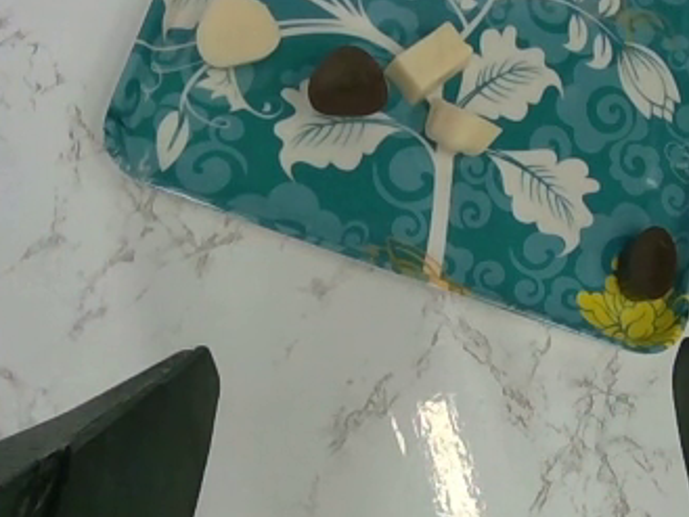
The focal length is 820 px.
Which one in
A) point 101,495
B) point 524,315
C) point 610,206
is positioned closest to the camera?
point 101,495

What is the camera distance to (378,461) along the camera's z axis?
339mm

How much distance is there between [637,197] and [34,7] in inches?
10.94

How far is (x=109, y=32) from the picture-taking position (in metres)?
0.36

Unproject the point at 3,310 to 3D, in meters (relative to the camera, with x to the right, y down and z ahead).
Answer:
(-0.128, 0.020, 0.327)

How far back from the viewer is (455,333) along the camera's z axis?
356 mm

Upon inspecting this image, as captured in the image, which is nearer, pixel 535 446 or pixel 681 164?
pixel 535 446

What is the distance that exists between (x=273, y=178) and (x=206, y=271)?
47mm

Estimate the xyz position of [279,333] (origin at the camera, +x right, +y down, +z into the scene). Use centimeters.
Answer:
(-2.6, 3.1, 34.3)

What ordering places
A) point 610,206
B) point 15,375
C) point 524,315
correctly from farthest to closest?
point 610,206
point 524,315
point 15,375

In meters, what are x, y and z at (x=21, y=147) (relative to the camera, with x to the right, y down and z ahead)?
(-0.126, -0.044, 0.340)

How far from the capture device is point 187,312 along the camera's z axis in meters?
0.34

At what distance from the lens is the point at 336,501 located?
333 mm

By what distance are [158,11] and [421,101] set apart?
0.12m

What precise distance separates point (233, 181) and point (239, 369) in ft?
0.26

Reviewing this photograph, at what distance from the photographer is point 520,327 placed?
1.188 ft

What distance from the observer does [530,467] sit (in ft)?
1.15

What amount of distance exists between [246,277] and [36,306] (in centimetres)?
7.9

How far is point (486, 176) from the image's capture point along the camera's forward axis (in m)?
0.37

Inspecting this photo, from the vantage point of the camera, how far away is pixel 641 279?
35.6 cm

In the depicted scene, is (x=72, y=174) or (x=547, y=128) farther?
(x=547, y=128)

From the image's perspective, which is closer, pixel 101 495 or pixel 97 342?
pixel 101 495

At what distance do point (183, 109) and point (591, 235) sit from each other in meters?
0.19
